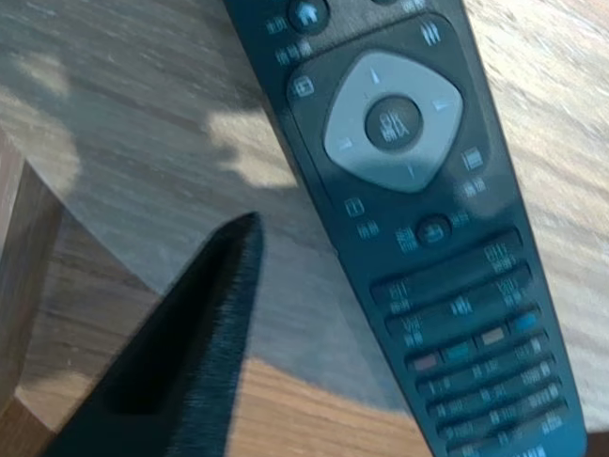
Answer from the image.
Question: Say which is more distant from the camera: the black remote at (x=393, y=195) or point (x=102, y=206).
Answer: Point (x=102, y=206)

Question: Answer this for the image: point (x=563, y=66) closer to the camera than point (x=41, y=342)?
Answer: Yes

Question: depth of point (x=80, y=259)
Answer: 28.1 centimeters

